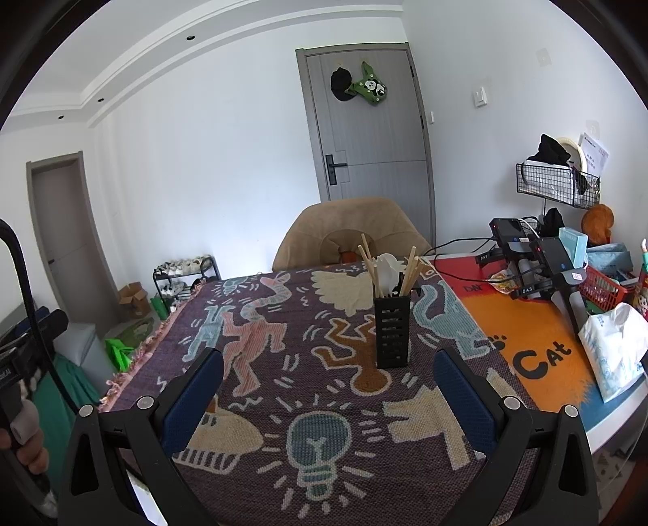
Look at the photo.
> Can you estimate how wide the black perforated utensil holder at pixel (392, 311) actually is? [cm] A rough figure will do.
4 centimetres
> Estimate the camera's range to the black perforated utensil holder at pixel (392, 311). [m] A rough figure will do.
0.31 metres
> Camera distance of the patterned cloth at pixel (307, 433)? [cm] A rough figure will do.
26 centimetres
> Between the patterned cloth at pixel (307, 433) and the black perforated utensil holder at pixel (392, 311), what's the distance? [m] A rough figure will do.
0.19 metres
